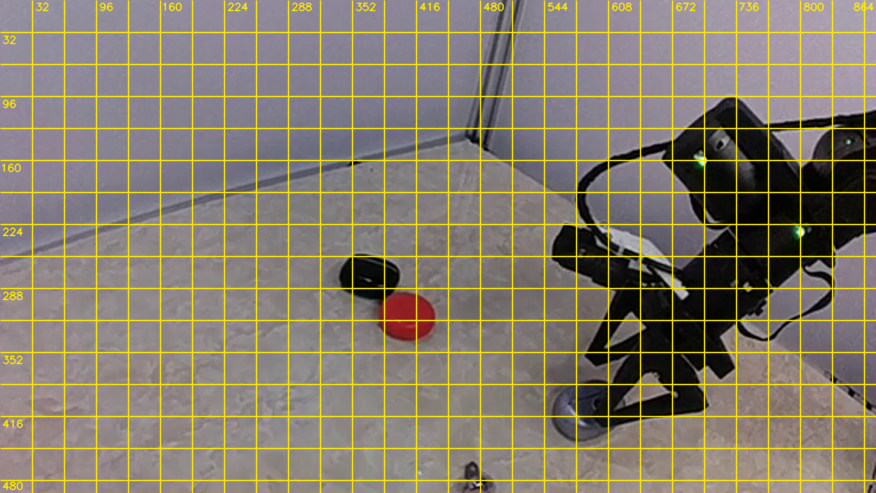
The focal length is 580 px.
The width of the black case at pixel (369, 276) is 0.05 metres.
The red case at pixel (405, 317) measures 0.05 metres across.
